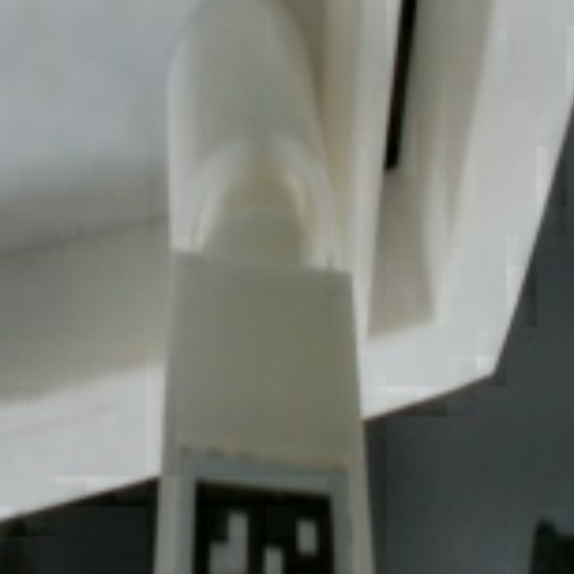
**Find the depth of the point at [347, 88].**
11.6 centimeters

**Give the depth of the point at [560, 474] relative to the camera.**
26.1 centimeters

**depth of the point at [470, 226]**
13.1 centimeters

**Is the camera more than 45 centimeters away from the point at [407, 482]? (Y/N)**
N

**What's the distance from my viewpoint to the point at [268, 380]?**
9.3 centimeters

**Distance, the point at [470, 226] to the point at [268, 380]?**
5.9 centimeters

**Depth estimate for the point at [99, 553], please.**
22.1 centimeters

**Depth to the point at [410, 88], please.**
14.6 centimeters

